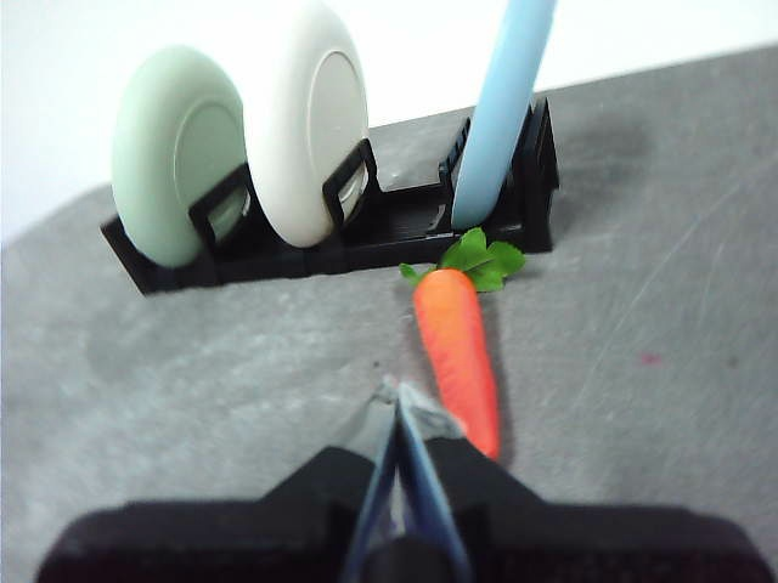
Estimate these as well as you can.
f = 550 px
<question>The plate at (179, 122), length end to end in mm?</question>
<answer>166 millimeters.</answer>
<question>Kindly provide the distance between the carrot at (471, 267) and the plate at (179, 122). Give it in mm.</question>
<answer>261 millimeters.</answer>
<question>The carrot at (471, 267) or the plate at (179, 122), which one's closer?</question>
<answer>The carrot.</answer>
